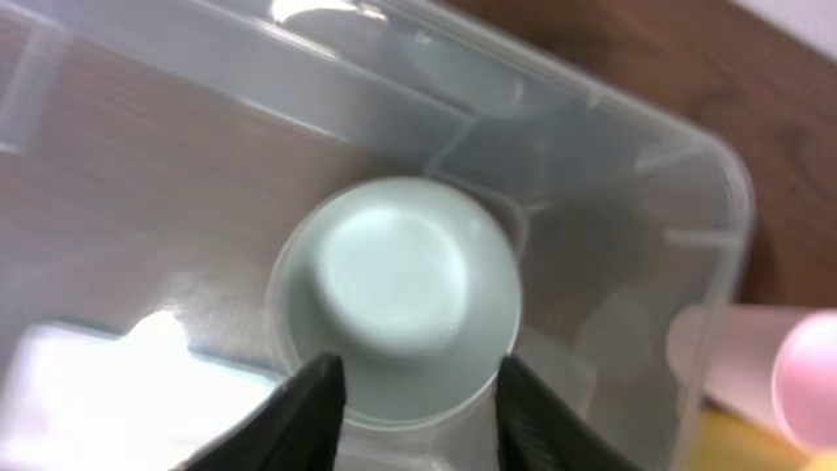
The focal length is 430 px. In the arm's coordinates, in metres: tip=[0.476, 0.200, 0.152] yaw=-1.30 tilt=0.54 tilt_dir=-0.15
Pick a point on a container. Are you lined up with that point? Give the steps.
Container: at (199, 111)
Spot straight below the gripper: (353, 312)
Offset right in the image ≈ -0.083 m
Offset up in the image ≈ 0.107 m
Image right, in the arm's axes = (cos(yaw), sin(yaw)) = (cos(-1.30), sin(-1.30)) = (0.267, -0.964)
Image up, in the arm's axes = (-sin(yaw), cos(yaw)) = (0.964, 0.267)
Move = offset right × image right + offset up × image up = -0.083 × (0.267, -0.964) + 0.107 × (0.964, 0.267) = (0.081, 0.109) m
Target = tip + move = (0.476, 0.200) + (0.081, 0.109) = (0.557, 0.309) m
Length of the move = √(0.081² + 0.109²) = 0.136 m
Lined up (within 0.02 m)? 0.136 ≥ 0.02, so no
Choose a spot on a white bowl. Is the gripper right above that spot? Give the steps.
White bowl: at (394, 289)
Spot straight below the gripper: (353, 312)
Offset right in the image ≈ 0.022 m
Offset up in the image ≈ 0.013 m
Image right, in the arm's axes = (cos(yaw), sin(yaw)) = (cos(-1.30), sin(-1.30)) = (0.267, -0.964)
Image up, in the arm's axes = (-sin(yaw), cos(yaw)) = (0.964, 0.267)
Move = offset right × image right + offset up × image up = 0.022 × (0.267, -0.964) + 0.013 × (0.964, 0.267) = (0.018, -0.018) m
Target = tip + move = (0.476, 0.200) + (0.018, -0.018) = (0.494, 0.182) m
Length of the move = √(0.018² + (-0.018)²) = 0.025 m
Lined up (within 0.02 m)? 0.025 ≥ 0.02, so no
